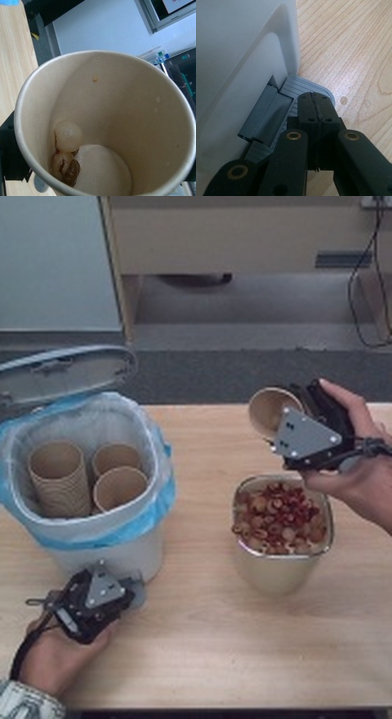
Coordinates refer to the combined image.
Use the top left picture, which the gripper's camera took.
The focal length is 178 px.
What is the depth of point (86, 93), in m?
0.11
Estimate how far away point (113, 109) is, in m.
0.12
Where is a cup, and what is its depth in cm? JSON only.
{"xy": [133, 89], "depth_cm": 10.0}
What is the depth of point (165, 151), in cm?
8.0
